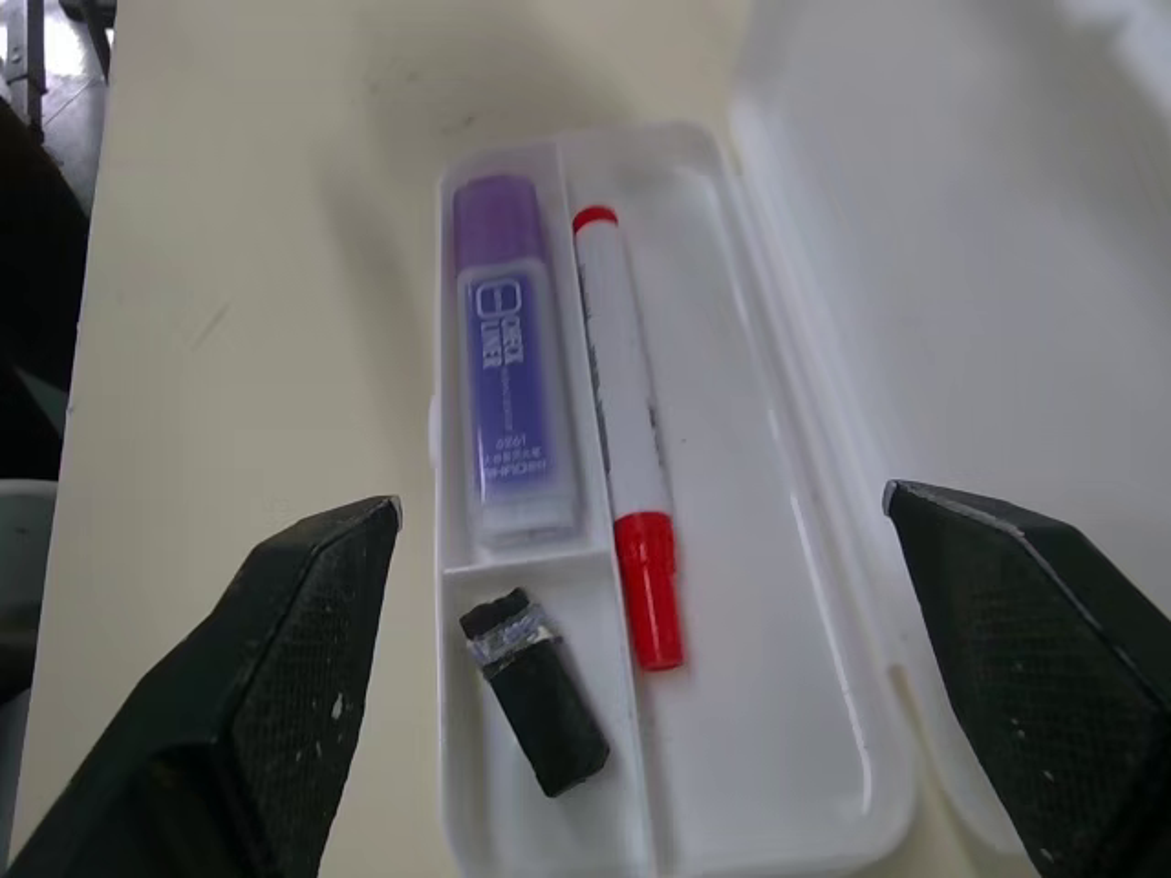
Tell which is farther away: the small black block at x=538, y=705 or the purple highlighter at x=509, y=394.
A) the purple highlighter
B) the small black block
A
Estimate the distance from the camera to the red marker at x=624, y=439.
A) 0.184 meters
B) 0.108 meters
A
Can you measure the purple highlighter at x=509, y=394 to the red marker at x=624, y=439?
A) 0.017 meters
B) 0.032 meters
B
I'm about to grab the red marker at x=624, y=439. How wide is it?
0.013 meters
How long does the small black block at x=538, y=705 measure from end to end?
A) 0.009 meters
B) 0.042 meters
C) 0.019 meters
D) 0.092 meters
B
the small black block at x=538, y=705, width
0.017 meters
